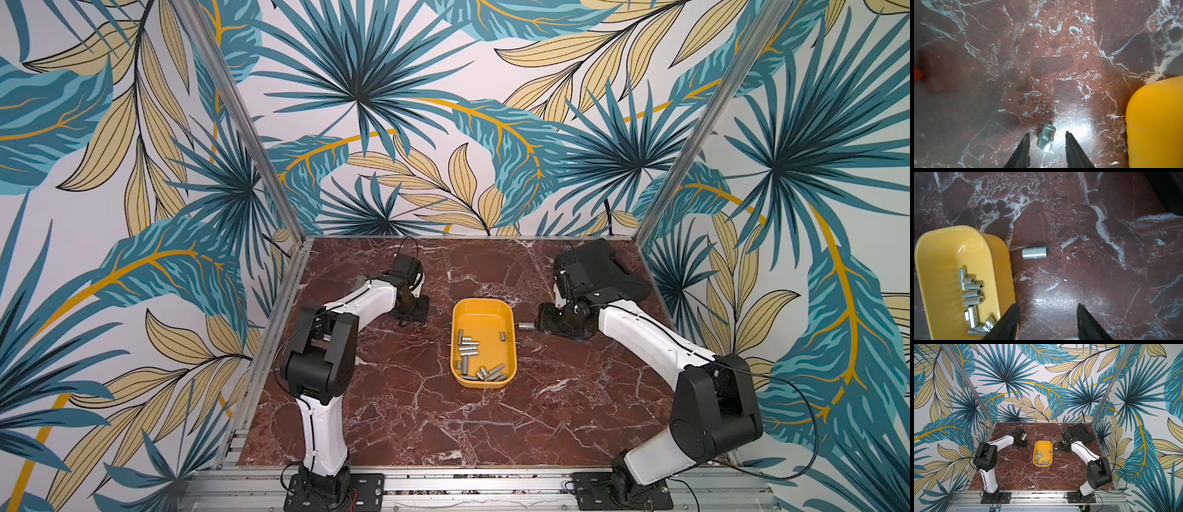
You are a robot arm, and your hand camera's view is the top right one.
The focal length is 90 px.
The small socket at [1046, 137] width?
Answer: 17 mm
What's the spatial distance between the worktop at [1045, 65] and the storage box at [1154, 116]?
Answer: 120 mm
